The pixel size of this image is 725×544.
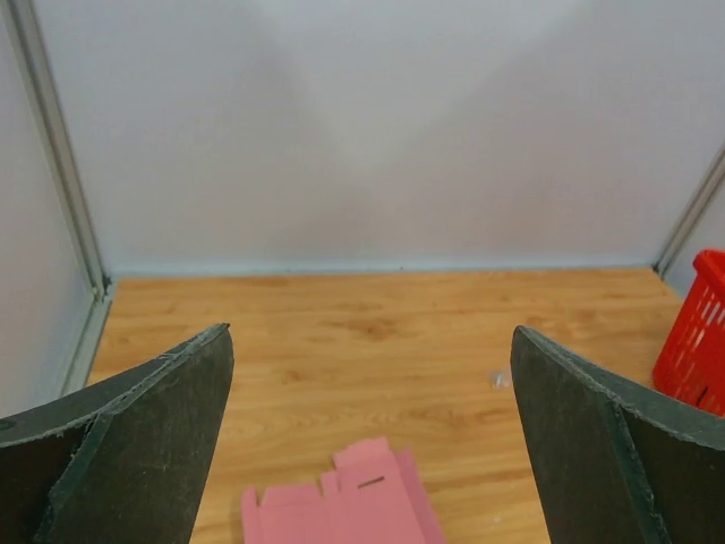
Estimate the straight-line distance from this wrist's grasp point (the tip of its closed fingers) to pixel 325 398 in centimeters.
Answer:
59.2

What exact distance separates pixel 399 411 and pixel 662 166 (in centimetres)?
72.6

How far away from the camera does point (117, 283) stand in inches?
34.20

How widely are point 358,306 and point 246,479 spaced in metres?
0.364

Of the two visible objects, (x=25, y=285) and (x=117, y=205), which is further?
(x=117, y=205)

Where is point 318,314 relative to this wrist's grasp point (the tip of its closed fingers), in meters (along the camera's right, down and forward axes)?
(-0.078, 0.055, 0.702)

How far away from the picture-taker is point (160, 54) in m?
0.689

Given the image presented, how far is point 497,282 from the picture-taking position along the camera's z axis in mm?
981

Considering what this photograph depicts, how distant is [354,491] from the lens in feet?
1.991

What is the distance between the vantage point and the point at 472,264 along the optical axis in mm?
1023

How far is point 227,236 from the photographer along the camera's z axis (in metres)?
0.885

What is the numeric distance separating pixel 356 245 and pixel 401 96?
0.289 m

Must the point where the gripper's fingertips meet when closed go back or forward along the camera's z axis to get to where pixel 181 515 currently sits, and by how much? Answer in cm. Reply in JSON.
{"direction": "back", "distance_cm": 3.8}

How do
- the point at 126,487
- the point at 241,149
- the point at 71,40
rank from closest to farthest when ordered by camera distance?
the point at 126,487, the point at 71,40, the point at 241,149

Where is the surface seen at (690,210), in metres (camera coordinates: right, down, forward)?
(0.709, -0.134, 1.031)

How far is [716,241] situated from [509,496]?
75.2cm

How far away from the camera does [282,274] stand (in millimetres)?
923

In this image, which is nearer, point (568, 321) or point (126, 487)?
point (126, 487)

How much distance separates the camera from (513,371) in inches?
5.71

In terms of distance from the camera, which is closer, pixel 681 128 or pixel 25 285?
pixel 25 285

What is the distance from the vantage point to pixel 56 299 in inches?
28.62

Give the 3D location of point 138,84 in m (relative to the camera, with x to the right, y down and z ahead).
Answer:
(-0.321, -0.269, 0.708)

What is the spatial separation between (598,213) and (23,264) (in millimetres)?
1003

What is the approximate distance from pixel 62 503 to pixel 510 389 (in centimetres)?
76.5

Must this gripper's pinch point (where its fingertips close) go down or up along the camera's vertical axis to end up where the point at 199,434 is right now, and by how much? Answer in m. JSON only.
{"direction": "down", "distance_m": 0.021}

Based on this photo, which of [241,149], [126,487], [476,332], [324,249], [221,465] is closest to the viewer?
[126,487]

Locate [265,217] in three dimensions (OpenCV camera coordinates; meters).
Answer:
(-0.171, -0.097, 0.875)
